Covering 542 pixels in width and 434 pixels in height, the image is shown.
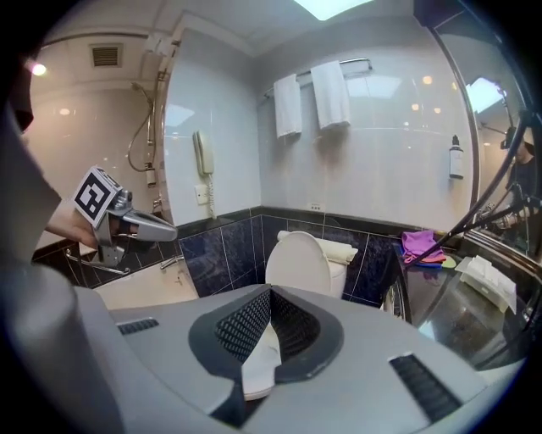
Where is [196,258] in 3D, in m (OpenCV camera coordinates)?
(-0.398, 0.193, 0.600)

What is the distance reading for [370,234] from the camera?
51.5 cm

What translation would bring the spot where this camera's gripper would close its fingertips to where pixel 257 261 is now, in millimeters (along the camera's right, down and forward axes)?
(-106, 270, 889)

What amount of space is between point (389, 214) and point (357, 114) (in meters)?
0.469

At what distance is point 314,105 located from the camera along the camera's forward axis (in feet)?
1.649

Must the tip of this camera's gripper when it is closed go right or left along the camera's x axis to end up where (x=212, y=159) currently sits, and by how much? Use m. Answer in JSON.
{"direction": "left", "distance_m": 0.269}

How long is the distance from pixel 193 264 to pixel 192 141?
61.6 centimetres

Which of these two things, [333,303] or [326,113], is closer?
[333,303]

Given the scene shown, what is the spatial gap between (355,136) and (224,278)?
105.4 centimetres

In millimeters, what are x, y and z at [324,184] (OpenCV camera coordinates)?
(265, -185, 602)

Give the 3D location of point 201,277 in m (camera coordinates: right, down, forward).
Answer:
(-0.396, 0.319, 0.637)

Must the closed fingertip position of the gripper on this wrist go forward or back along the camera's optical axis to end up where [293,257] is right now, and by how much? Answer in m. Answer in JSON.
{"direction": "forward", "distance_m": 0.478}

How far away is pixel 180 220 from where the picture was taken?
20.49 inches

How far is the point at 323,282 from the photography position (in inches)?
19.17

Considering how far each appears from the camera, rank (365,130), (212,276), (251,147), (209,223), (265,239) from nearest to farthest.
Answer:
(365,130), (209,223), (212,276), (251,147), (265,239)

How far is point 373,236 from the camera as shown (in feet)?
1.656

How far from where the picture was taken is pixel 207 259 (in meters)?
0.656

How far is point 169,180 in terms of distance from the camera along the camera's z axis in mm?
451

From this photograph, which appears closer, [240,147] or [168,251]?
[240,147]

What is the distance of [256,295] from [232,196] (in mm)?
698

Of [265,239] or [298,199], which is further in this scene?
[265,239]

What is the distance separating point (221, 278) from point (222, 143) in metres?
0.796

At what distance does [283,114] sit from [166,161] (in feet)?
1.928

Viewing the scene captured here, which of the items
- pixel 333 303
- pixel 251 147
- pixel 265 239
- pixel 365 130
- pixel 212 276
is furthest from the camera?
pixel 265 239

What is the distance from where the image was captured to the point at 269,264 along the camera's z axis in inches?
26.05

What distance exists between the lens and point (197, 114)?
46.3 cm

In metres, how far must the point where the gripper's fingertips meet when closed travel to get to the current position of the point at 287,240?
0.499
